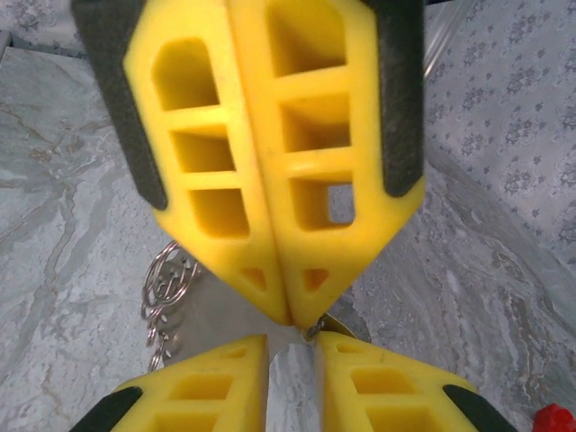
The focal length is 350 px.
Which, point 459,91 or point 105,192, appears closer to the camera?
point 105,192

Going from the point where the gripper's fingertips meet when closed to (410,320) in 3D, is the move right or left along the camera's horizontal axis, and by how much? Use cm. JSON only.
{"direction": "right", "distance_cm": 11.2}

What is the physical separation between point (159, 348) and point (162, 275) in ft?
0.18

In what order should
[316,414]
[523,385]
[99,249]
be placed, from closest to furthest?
[316,414]
[99,249]
[523,385]

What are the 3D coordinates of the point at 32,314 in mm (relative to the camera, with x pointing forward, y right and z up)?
(223, -164, -63)

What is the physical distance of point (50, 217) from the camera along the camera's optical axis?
0.28 metres

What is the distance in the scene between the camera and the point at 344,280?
0.06m

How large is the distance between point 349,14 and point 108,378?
0.24 m

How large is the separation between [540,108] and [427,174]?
0.21m

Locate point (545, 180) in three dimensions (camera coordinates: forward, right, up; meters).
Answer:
(0.563, 0.416, 0.058)

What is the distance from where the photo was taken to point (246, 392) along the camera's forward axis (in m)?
0.06

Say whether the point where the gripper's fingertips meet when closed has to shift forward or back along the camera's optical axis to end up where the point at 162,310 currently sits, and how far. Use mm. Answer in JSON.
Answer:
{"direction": "forward", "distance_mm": 157}

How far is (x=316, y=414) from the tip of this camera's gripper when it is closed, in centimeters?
17.3

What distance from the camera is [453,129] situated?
71.3cm

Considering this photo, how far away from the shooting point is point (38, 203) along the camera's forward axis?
0.944ft

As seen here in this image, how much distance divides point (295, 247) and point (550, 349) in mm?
423

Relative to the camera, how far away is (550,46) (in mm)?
561

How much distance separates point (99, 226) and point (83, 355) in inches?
4.46

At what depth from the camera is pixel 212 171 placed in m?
0.06

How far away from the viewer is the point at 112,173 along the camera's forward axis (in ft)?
1.12

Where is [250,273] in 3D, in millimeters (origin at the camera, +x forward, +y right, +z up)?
(68, -7, -11)

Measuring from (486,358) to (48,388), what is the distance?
1.130 ft

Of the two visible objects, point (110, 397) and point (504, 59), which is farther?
point (504, 59)

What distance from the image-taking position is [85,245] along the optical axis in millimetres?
274

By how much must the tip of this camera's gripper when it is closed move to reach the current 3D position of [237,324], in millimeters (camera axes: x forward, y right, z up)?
(173, -41, -46)

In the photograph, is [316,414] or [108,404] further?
[316,414]

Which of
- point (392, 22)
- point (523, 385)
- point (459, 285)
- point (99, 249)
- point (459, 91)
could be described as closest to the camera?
point (392, 22)
